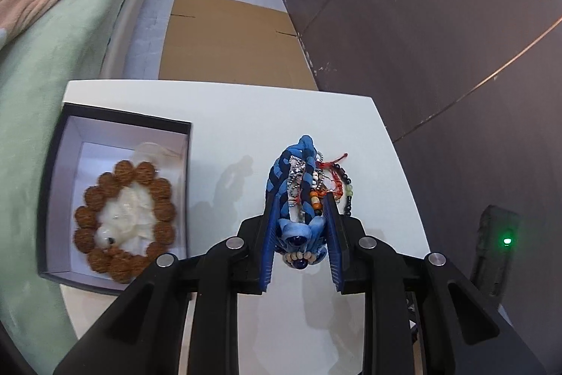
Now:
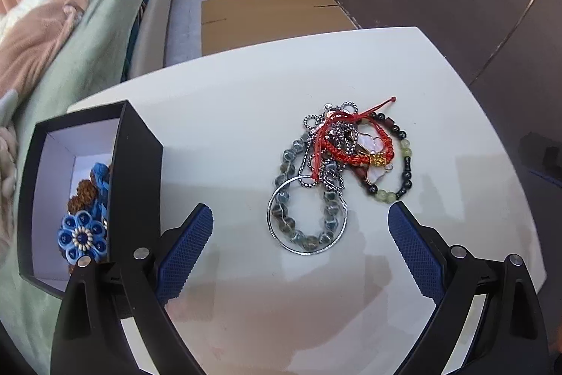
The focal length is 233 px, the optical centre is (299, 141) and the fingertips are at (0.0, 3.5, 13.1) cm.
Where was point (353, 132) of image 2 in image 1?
[320, 174]
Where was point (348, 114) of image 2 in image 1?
[318, 161]
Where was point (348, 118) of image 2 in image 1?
[318, 164]
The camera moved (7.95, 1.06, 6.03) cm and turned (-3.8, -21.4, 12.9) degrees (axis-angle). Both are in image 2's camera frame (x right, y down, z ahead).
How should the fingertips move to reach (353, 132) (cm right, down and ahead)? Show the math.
Match in image 1: (320, 174)
Lens distortion: small
Corrected for the turn = (320, 174) rotated by (3.8, 21.4, -12.9) degrees = (420, 145)
Shift in x = 420 - 353 = 67 px
Pixels from centre = 420 - 299 = 121 px
Depth = (focal length * move right - pixels from centre * move ahead) / shift = (233 * 7.95 - 121 * 6.03) / 67 = (1852.35 - 729.63) / 67 = 1122.72 / 67 = 16.8 cm
Right of the camera = (x - centre x) * depth / focal length = (353 - 299) * 16.8 / 233 = 3.9 cm
Down from the camera = (y - centre y) * depth / focal length = (132 - 141) * 16.8 / 233 = -0.6 cm
Offset = (right, down, depth) - fingertips = (3.9, -0.6, 16.8) - (0.0, 3.5, 13.1) = (3.9, -4.1, 3.7) cm
Between the fingers? no
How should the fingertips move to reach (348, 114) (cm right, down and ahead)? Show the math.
Match in image 1: (318, 161)
Lens distortion: small
Corrected for the turn = (318, 161) rotated by (3.8, 21.4, -12.9) degrees = (415, 131)
Shift in x = 415 - 348 = 67 px
Pixels from centre = 415 - 299 = 116 px
Depth = (focal length * move right - pixels from centre * move ahead) / shift = (233 * 7.95 - 116 * 6.03) / 67 = (1852.35 - 699.48) / 67 = 1152.87 / 67 = 17.2 cm
Right of the camera = (x - centre x) * depth / focal length = (348 - 299) * 17.2 / 233 = 3.6 cm
Down from the camera = (y - centre y) * depth / focal length = (114 - 141) * 17.2 / 233 = -2.0 cm
Offset = (right, down, depth) - fingertips = (3.6, -2.0, 17.2) - (0.0, 3.5, 13.1) = (3.6, -5.5, 4.1) cm
Between the fingers? no
